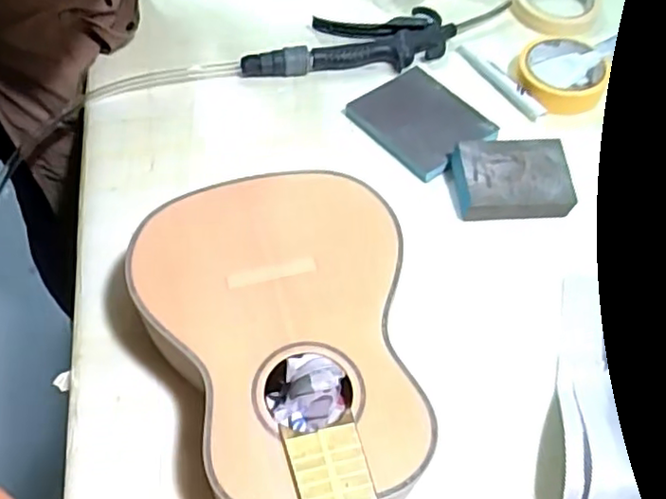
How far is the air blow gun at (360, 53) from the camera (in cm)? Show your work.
Edges: (242, 57), (453, 37)
Actual span ≈ 22.7 cm
Apparent span = √((453 − 242)² + (57 − 37)²) = 212 px
Focal length ≈ 640 px
Distance from the camera = focal length × actual span ÷ apparent span = 640 × 22.7 ÷ 212 = 68.5 cm
